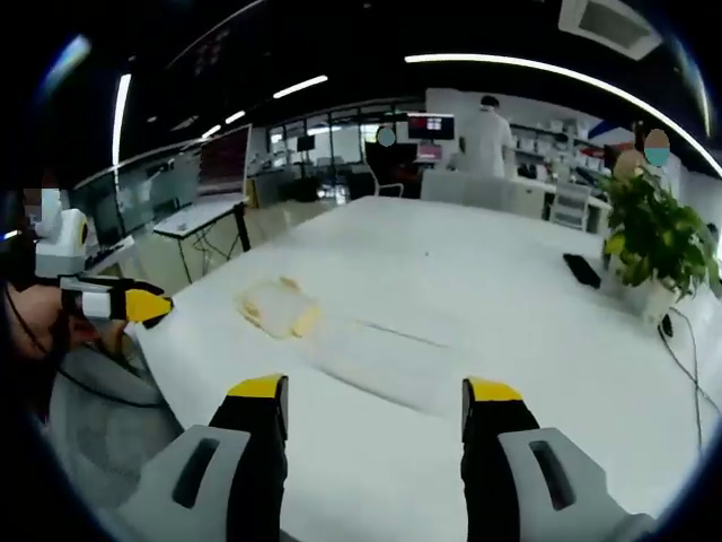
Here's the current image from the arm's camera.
[request] At what distance from the camera does point [440, 247] appear?
A: 249 centimetres B: 123 centimetres C: 502 centimetres D: 61 centimetres
[reply] D
[request] Find the distance between point [378, 293] and the camera.
A: 31 centimetres B: 65 centimetres C: 44 centimetres
[reply] C
[request] I need to know which of point [183, 167] and point [552, 204] is farther from the camera.
A: point [552, 204] B: point [183, 167]
[reply] B
[request] Depth reading at point [337, 117]?
A: 759 centimetres B: 286 centimetres C: 465 centimetres
[reply] C
[request] Give me the range from the camera to point [334, 343].
A: 16 centimetres B: 4 centimetres C: 33 centimetres D: 8 centimetres
[reply] C
